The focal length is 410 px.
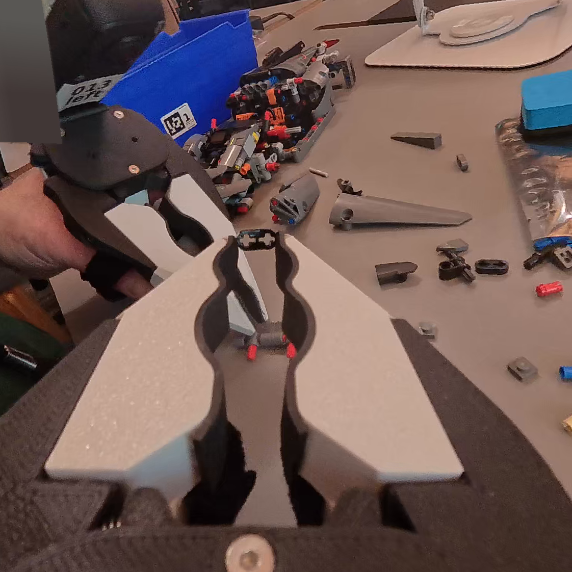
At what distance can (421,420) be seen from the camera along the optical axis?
74 millimetres

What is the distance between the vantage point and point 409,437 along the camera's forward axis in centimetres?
7.1

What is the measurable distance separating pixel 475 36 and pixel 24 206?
46.8cm

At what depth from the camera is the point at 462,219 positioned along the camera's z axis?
259 millimetres

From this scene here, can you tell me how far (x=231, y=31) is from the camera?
0.484m

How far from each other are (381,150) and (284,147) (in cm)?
9.5

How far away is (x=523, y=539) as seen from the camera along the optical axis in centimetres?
5.9

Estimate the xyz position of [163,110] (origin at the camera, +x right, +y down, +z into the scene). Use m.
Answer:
(-0.149, -0.213, 0.478)

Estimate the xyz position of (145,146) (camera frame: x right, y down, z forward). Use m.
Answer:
(-0.085, -0.085, 0.238)

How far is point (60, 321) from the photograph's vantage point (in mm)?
807

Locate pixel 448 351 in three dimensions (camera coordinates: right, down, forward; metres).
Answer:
(0.075, 0.030, 0.201)

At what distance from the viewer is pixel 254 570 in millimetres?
54

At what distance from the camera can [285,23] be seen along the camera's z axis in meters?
0.856

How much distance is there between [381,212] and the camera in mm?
277
